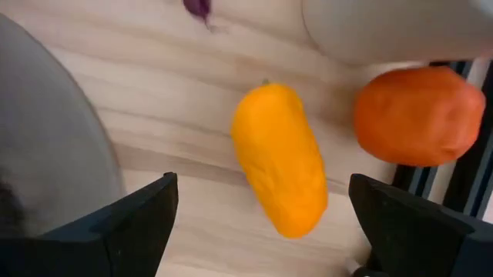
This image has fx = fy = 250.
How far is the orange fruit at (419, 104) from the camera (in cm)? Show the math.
Real span ≈ 6.5 cm
Endpoints: (419, 67), (419, 166)
Apparent span = 166 − 67 = 99 px
Distance from the camera = focal length × real span / apparent span = 250 × 6.5 / 99 = 16.4 cm
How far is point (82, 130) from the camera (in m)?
0.20
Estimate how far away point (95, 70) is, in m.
0.19
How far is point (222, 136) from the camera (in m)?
0.21
